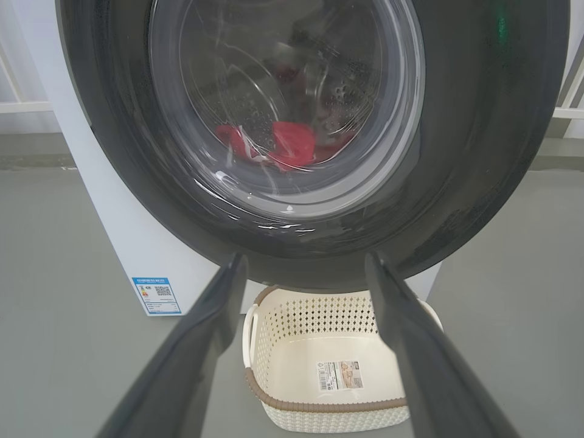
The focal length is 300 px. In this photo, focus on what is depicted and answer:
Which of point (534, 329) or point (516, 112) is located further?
point (534, 329)

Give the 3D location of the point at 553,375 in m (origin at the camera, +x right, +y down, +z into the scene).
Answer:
(0.520, 0.311, 0.529)

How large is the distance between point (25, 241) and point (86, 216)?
180 millimetres

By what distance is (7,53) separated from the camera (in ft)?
3.505

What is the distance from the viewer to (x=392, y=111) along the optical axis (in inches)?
15.82

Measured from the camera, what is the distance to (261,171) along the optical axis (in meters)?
0.504

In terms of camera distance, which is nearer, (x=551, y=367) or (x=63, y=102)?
(x=63, y=102)

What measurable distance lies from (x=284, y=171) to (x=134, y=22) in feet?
0.907

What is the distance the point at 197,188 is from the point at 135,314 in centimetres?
42.8

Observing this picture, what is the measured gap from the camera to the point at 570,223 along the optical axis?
95.4cm

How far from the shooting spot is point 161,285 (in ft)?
1.945

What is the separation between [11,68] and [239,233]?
1.282 meters

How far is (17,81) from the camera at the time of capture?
112.4 cm

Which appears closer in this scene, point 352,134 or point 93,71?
point 93,71

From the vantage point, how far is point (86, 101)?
37.0 centimetres

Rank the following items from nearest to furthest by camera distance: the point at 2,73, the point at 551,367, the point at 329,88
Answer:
the point at 329,88 → the point at 551,367 → the point at 2,73

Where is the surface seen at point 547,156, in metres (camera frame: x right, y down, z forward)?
(1.161, -0.289, 1.273)

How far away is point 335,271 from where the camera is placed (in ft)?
1.293

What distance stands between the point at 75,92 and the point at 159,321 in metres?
0.482

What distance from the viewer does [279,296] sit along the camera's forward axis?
1.827 feet

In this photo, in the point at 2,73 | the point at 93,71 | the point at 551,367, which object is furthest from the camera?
the point at 2,73

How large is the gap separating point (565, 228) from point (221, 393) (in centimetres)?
116.6

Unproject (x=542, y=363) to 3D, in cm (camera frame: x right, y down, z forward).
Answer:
(51.5, 29.6, 55.2)
